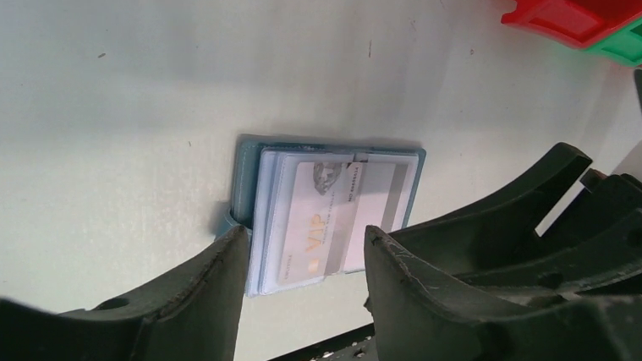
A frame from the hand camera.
the red bin seen at (574, 14) horizontal side vs hand:
right
tool tip to the red bin seen at (574, 14) along axis:
0.19 metres
